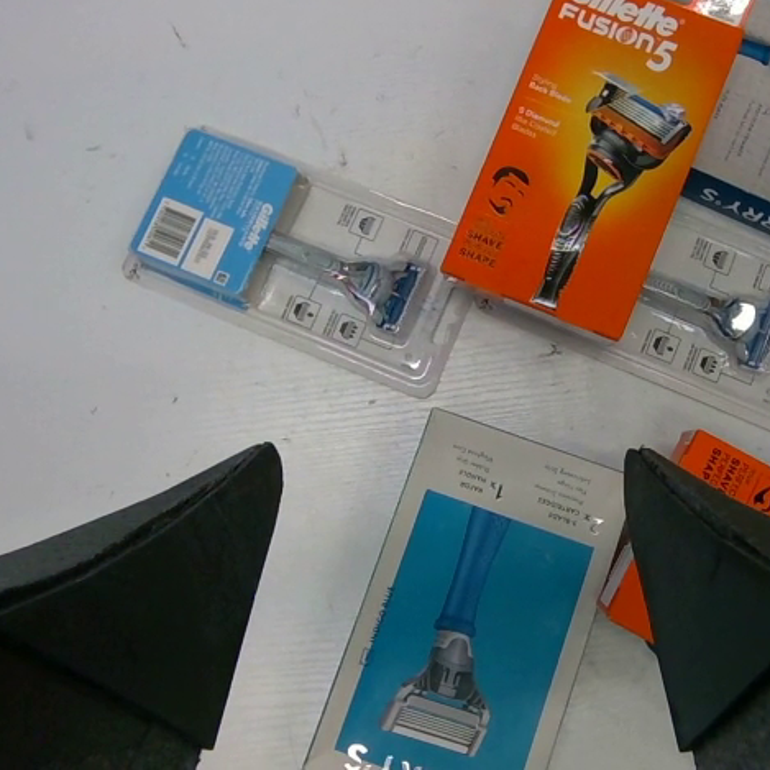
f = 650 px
Gripper's trailing side when heading for the orange pack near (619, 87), camera view: left or right?
left

Would shoving the orange pack rightward bring it closer to the middle of the picture?
no

